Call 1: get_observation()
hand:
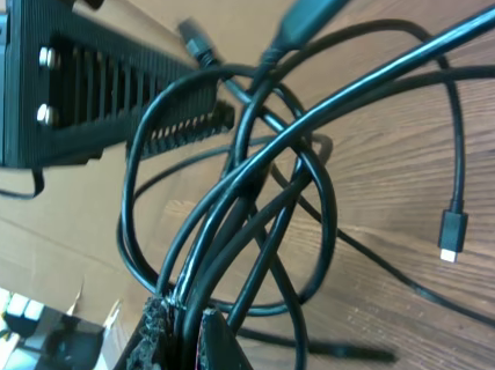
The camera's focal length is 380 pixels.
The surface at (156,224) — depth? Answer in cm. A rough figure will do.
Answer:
100 cm
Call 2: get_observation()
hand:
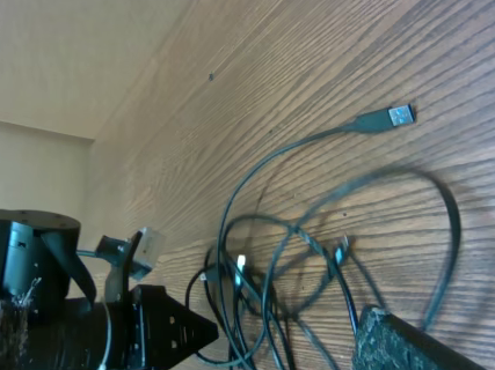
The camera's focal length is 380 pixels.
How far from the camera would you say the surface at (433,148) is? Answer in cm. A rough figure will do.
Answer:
25 cm
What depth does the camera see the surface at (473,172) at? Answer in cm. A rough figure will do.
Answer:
23 cm
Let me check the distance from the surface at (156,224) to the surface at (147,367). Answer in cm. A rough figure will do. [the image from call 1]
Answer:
97 cm
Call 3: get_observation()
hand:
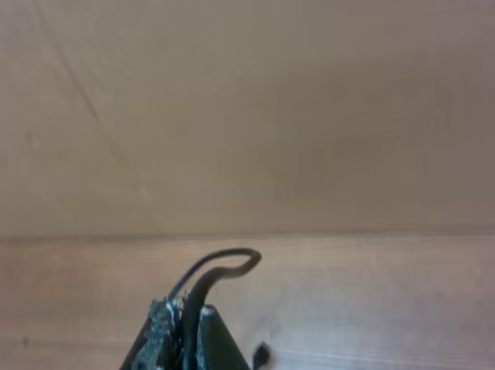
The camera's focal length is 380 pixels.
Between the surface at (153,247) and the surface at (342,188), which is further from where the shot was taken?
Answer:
the surface at (153,247)
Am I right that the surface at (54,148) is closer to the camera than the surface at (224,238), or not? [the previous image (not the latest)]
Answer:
no
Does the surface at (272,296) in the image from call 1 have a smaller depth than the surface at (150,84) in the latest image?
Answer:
no
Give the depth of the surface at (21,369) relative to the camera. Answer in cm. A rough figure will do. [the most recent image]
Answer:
49 cm
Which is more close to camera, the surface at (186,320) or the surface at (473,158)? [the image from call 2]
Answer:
the surface at (473,158)
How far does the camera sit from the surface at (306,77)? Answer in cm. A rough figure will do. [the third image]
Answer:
34 cm
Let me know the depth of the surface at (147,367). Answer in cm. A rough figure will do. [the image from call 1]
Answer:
6 cm
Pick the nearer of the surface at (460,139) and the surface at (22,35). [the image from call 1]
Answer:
the surface at (22,35)
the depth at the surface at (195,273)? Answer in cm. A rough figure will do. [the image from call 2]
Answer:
47 cm
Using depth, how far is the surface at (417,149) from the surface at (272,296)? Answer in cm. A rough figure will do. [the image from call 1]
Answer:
24 cm
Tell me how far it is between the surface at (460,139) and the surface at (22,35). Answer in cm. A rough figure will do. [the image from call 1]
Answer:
37 cm
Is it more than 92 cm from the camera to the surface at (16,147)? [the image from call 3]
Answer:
no
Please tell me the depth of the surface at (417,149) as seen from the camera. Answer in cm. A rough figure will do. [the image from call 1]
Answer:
42 cm
